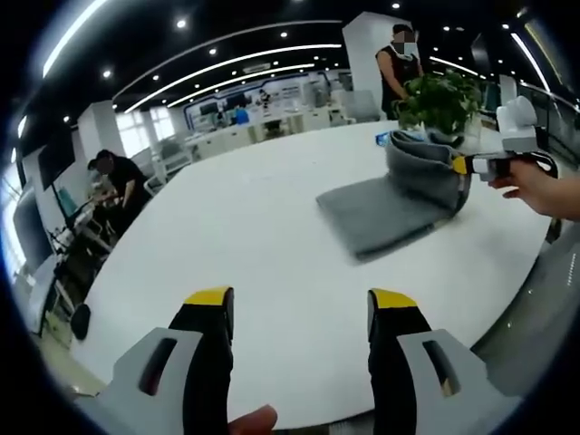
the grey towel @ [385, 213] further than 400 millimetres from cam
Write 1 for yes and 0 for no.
0

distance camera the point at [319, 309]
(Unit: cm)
19.6 centimetres

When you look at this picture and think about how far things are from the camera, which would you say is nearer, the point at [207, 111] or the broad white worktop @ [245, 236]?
the broad white worktop @ [245, 236]

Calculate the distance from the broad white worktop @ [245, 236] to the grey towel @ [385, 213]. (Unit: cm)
24.8 centimetres

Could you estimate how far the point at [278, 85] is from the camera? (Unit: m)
4.876 metres

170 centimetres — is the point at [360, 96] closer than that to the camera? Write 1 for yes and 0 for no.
0

